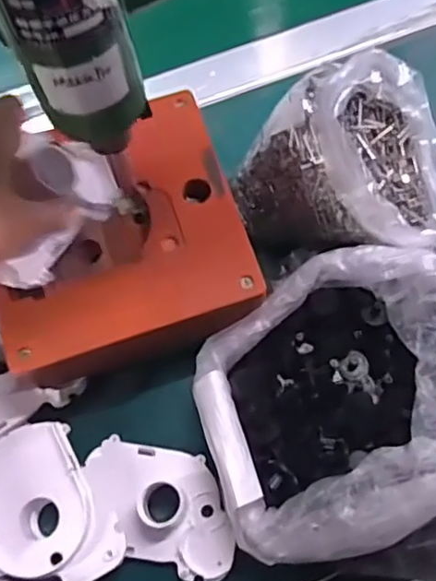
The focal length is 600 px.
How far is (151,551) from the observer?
0.354 metres

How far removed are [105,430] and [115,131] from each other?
0.245 metres

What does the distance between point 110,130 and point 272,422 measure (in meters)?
0.193

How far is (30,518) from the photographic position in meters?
0.369

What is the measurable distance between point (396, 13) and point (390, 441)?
13.33 inches

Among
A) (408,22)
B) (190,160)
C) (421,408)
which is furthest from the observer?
(408,22)

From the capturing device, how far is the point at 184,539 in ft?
1.161

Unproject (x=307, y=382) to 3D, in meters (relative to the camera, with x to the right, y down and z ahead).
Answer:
(0.057, 0.059, 0.375)

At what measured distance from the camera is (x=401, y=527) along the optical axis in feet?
1.031

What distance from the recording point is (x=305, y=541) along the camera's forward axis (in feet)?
1.026

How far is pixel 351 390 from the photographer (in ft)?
1.259

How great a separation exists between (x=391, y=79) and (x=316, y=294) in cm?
14.2

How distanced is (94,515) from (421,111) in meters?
0.319

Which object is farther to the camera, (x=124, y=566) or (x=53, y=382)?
(x=53, y=382)

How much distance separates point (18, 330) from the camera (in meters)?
0.353

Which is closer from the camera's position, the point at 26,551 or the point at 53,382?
the point at 26,551

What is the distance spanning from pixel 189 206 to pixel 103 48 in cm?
14.8

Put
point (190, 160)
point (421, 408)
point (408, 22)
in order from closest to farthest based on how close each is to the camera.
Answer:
point (421, 408)
point (190, 160)
point (408, 22)

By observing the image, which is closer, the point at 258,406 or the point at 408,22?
the point at 258,406

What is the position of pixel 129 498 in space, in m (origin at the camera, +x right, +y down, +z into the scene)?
(-0.053, 0.127, 0.364)

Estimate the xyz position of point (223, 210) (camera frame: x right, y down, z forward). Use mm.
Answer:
(4, -48, 372)

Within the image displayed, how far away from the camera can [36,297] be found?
36.2 centimetres

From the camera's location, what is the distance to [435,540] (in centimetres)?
33.0
